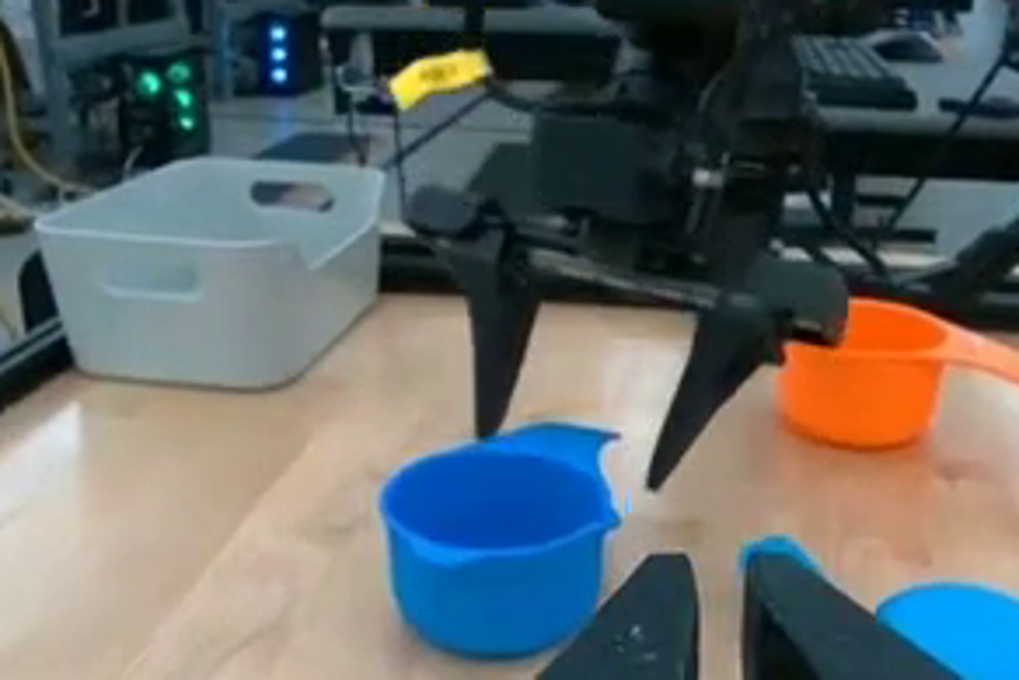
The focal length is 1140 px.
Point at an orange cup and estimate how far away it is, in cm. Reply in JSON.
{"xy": [863, 385], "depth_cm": 53.5}
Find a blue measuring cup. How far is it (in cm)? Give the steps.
Location: (500, 514)
Endpoints: (392, 560), (616, 528)
Span in pixels = sqrt((616 - 392)**2 + (560 - 528)**2) = 226 px
Physical span ~ 7.5 cm
Depth = focal length * physical span / span in pixels = 1140 * 7.5 / 226 = 37.8 cm
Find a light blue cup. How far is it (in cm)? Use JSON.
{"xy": [971, 625], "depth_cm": 34.3}
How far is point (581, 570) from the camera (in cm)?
38.0
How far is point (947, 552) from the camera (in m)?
0.462
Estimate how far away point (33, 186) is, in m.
4.126
